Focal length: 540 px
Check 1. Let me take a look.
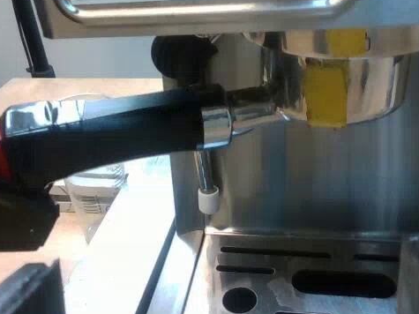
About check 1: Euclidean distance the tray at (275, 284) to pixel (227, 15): 186 millimeters.
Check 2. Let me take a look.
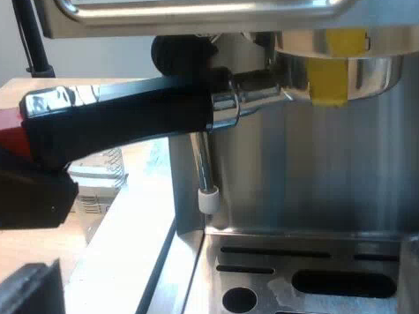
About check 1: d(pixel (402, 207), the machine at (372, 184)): 24 millimeters.
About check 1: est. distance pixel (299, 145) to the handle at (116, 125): 135 millimeters.
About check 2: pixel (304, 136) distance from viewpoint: 301 millimeters.
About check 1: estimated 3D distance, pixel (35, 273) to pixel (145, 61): 1087 millimeters.
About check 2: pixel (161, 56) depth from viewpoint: 281 millimeters.
